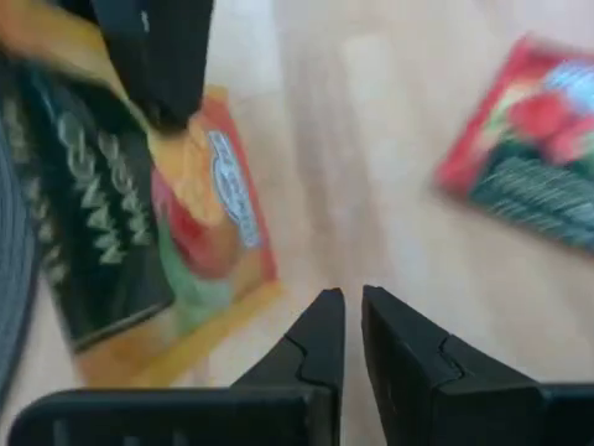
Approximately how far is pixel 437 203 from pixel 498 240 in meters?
0.022

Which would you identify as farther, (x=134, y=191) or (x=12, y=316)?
(x=12, y=316)

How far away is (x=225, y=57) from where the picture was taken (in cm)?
18.7

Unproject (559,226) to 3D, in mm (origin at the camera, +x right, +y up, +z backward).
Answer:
(79, -1, -116)

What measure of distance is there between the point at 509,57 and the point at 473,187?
2.38 inches

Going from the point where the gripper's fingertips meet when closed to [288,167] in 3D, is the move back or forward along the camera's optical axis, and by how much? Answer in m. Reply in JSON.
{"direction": "forward", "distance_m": 0.040}

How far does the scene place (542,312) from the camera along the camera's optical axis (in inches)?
4.23

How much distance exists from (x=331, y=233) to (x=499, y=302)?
5.4cm

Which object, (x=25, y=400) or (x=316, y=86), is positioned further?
(x=316, y=86)

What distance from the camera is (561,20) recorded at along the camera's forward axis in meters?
0.159

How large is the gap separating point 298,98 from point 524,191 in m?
0.092

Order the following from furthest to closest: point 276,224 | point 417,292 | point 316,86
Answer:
point 316,86
point 276,224
point 417,292

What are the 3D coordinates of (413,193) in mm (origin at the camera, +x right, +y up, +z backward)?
(39, 10, -134)

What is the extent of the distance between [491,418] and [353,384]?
6.9 cm

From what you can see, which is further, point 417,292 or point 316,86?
point 316,86

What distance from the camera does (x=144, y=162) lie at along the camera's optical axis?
9.1cm

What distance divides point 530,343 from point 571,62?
10.4 cm

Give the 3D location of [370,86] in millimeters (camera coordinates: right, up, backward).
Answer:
(30, 55, -161)

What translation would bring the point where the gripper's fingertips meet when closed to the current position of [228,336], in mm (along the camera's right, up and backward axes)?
(-35, -14, -11)

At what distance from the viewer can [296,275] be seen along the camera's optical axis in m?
0.128

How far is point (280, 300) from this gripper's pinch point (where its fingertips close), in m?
0.025

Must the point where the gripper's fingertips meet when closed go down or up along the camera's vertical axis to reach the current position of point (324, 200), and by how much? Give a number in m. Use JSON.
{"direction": "up", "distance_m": 0.028}

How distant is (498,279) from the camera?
11.4 cm

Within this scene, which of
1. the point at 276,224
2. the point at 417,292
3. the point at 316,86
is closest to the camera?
the point at 417,292

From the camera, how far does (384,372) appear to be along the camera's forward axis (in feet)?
0.274

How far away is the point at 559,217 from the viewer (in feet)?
0.384

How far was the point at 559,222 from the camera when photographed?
11.6 centimetres
